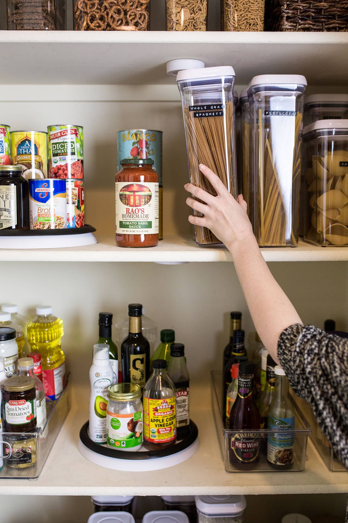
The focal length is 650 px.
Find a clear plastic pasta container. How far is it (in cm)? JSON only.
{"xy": [209, 130], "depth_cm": 128.4}
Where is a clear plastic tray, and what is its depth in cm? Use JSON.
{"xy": [263, 435], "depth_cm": 135.1}
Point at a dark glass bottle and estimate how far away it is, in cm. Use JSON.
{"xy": [244, 422], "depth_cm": 136.2}
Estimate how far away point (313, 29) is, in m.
1.274
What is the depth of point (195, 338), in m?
1.625
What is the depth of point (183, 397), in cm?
144.5
